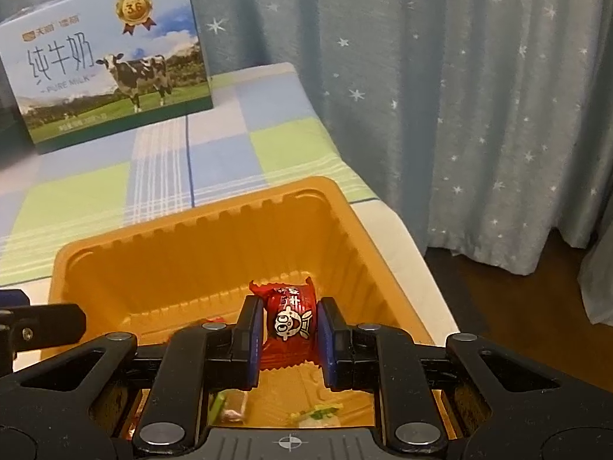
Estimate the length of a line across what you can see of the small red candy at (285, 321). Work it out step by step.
True span ≈ 2.8 cm
Edge pixels: (281, 284), (290, 366)
Span in pixels = √((290 - 281)² + (366 - 284)²) = 82 px
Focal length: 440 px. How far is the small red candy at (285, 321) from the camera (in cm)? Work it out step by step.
Depth = focal length × true span / span in pixels = 440 × 2.8 / 82 = 15.0 cm
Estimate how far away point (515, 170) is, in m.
1.01
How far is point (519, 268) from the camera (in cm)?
117.0
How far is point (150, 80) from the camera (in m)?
0.55
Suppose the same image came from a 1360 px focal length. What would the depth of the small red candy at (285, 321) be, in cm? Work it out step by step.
Depth = focal length × true span / span in pixels = 1360 × 2.8 / 82 = 46.4 cm
